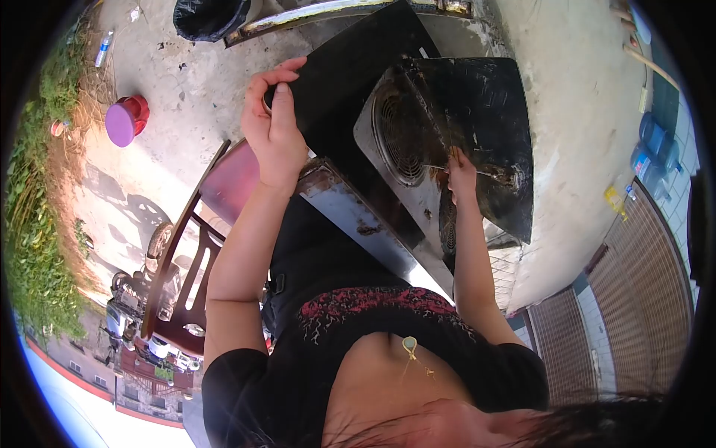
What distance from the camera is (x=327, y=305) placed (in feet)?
0.789

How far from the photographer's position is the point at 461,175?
0.405m

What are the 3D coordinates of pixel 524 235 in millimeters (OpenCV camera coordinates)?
(550, 25, 595)

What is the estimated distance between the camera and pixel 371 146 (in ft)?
1.263

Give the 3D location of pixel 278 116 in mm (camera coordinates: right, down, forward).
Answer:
(-64, -94, 170)

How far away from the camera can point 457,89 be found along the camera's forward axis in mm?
370

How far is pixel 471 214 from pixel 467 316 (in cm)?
18.7

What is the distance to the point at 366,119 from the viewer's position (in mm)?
373

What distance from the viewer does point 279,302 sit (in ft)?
1.340

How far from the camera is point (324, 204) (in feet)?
0.914

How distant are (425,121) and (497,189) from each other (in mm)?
279

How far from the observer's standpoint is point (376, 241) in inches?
13.09

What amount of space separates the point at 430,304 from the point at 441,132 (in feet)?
1.767

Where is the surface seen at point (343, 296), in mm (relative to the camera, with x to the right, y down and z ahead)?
(-13, 78, 254)

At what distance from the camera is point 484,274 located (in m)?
0.366

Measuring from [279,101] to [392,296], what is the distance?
0.234m

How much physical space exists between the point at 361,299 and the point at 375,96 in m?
0.359

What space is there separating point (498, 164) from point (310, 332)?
0.534 meters
